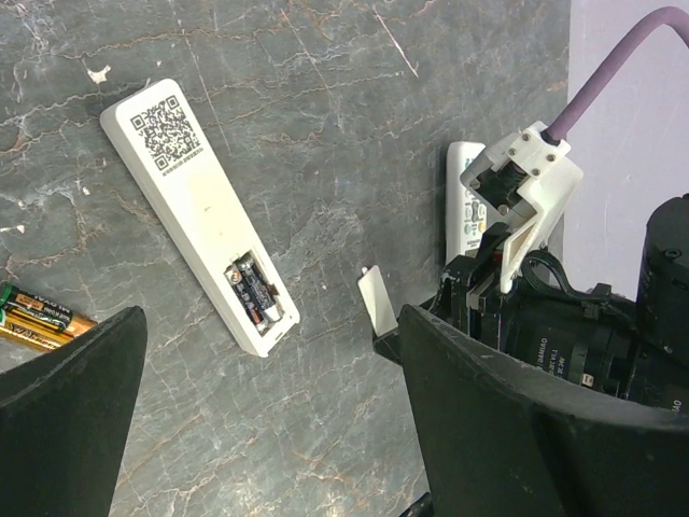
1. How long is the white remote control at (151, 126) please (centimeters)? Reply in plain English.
Lengthwise, the white remote control at (151, 126) comes in at around 14.7 centimeters.
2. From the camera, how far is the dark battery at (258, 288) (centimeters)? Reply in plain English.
Measured from the camera, the dark battery at (258, 288) is 25.3 centimeters away.
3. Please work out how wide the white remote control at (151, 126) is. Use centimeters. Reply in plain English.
The real width of the white remote control at (151, 126) is roughly 3.9 centimeters.
